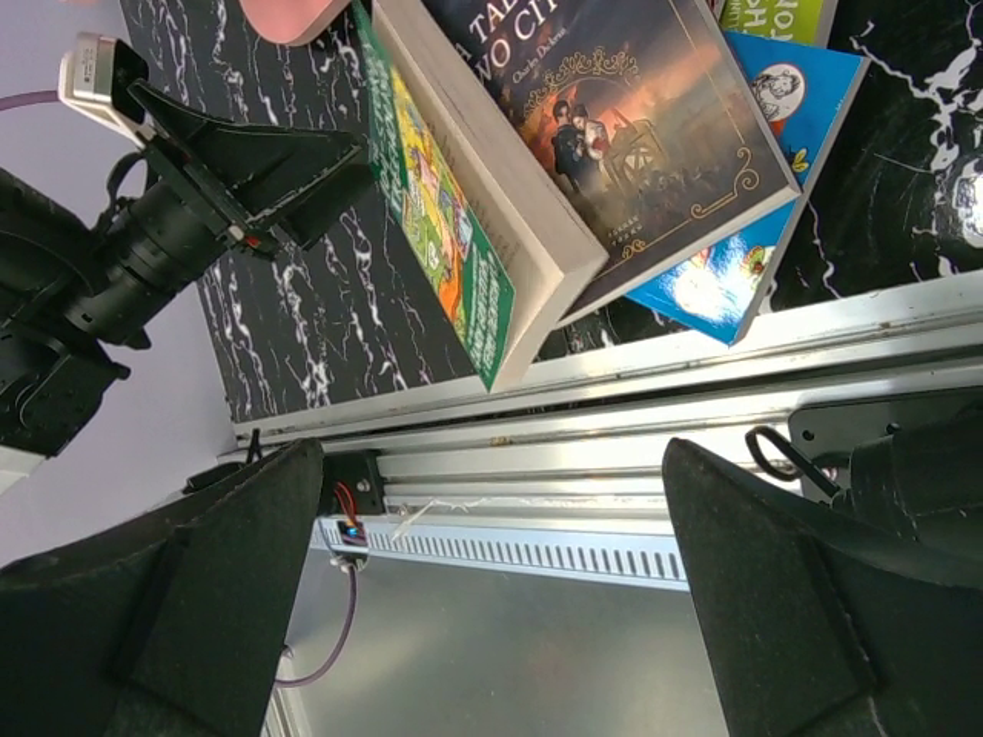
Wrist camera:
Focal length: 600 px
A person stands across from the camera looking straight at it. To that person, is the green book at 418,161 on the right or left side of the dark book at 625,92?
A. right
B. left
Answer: A. right
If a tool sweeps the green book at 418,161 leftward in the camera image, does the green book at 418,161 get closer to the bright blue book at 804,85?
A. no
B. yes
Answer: A. no
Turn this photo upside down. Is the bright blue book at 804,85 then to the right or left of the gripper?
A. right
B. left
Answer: B. left
